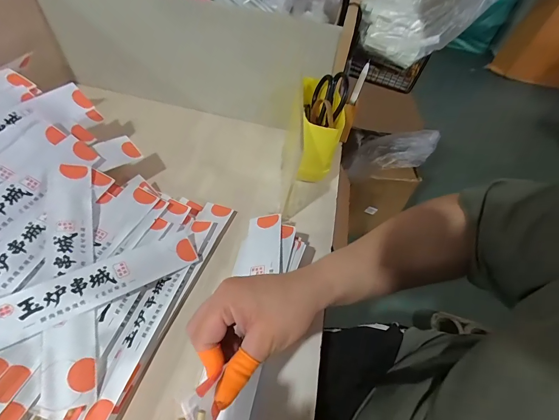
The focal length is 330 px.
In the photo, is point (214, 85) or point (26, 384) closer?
point (26, 384)

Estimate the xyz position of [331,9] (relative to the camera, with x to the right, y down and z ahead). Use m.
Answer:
(0.099, -0.379, 0.617)

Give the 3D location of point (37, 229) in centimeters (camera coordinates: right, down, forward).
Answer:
(-27.7, 2.3, 37.2)

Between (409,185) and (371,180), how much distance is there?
0.142 meters

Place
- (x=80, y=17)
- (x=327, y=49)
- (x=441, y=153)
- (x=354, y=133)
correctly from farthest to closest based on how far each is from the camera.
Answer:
(x=441, y=153)
(x=354, y=133)
(x=80, y=17)
(x=327, y=49)

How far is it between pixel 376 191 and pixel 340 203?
0.123 metres

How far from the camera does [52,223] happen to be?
1.248 feet

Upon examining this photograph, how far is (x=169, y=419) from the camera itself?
335 mm

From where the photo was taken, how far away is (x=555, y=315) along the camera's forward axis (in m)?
0.220

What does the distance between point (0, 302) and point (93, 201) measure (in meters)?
0.145

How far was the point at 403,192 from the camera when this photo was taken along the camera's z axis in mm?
1071

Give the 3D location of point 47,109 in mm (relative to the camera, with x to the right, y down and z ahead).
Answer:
(-328, -143, 461)

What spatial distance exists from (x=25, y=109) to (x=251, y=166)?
334 millimetres

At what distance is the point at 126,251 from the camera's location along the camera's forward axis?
0.400 m

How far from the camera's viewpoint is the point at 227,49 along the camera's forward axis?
59.9 centimetres

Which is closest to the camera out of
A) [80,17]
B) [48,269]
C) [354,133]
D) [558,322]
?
[558,322]

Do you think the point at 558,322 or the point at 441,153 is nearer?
the point at 558,322

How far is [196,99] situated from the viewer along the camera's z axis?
0.711 meters

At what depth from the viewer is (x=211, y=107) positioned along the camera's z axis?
72.4 centimetres

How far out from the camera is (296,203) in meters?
0.548

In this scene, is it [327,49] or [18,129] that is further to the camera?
[327,49]

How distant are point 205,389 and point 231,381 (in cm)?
2.1

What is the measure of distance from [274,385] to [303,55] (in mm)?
501
